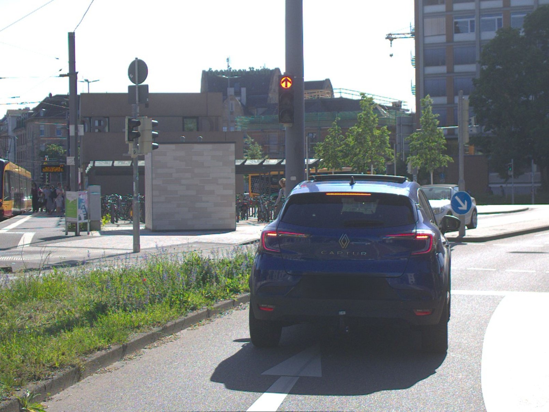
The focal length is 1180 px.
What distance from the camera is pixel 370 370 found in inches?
383

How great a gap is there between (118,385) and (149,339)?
69.8 inches

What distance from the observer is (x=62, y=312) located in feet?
40.3

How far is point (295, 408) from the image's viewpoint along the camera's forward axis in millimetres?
8087

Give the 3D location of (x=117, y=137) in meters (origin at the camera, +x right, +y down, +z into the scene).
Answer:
(-8.83, -3.80, 65.91)

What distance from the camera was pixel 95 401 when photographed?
8218 mm

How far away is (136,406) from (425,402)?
6.81 ft

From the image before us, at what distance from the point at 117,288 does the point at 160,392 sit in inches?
146

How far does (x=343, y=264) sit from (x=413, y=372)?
1097 millimetres

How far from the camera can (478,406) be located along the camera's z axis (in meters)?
8.28

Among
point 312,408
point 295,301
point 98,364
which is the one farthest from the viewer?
point 295,301

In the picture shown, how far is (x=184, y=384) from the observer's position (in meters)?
8.97

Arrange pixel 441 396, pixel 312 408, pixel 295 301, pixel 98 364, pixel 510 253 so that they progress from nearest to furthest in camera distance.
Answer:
pixel 312 408, pixel 441 396, pixel 98 364, pixel 295 301, pixel 510 253

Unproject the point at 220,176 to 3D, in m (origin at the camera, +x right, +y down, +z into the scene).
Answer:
(-1.75, -0.93, 37.96)

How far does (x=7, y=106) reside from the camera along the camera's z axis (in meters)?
25.2

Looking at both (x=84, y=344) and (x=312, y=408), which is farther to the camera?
(x=84, y=344)

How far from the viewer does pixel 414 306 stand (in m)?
10.0

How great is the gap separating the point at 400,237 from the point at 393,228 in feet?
0.30

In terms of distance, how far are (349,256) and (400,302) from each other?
581mm

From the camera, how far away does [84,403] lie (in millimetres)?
8215

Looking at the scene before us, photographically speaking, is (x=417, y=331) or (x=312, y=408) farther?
(x=417, y=331)

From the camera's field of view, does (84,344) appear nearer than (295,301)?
Yes

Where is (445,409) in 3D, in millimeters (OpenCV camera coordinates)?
(1189, 1404, 8200)
